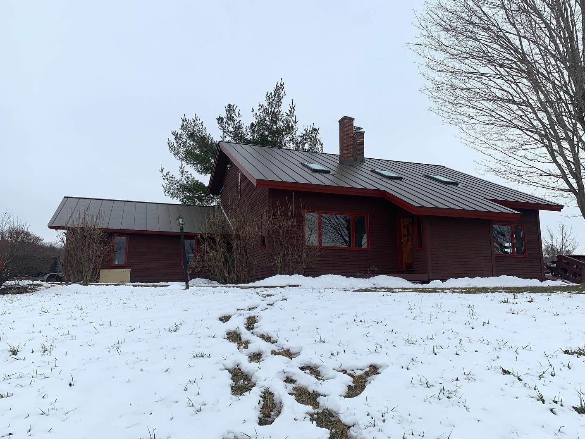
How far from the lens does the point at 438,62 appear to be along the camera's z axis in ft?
34.1

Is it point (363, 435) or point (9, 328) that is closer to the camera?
point (363, 435)

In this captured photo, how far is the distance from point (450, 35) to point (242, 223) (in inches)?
287

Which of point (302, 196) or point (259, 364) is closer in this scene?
point (259, 364)

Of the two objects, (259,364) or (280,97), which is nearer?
(259,364)

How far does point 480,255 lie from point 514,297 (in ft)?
21.4

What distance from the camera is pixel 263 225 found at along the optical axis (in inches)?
563

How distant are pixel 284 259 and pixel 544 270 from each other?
10.5 metres

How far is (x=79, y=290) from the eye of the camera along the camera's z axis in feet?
34.8

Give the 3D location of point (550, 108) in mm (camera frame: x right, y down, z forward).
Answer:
(5427, -2348, 9484)

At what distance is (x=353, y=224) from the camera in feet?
48.5

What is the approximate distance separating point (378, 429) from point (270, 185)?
978cm

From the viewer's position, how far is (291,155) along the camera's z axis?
18052 millimetres

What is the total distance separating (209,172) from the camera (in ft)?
87.3

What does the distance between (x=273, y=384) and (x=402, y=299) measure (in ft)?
13.7

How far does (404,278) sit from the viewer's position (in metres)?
13.9

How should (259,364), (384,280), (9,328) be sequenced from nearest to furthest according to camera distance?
(259,364) < (9,328) < (384,280)

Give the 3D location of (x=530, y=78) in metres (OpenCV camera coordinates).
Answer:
(4.98, -2.96, 9.43)

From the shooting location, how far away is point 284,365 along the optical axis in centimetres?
486

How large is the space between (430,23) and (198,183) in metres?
18.2

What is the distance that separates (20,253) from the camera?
1218 centimetres

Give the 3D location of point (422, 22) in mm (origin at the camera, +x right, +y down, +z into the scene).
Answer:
(2996, -4559, 10393)

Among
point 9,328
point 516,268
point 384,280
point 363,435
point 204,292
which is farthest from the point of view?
point 516,268
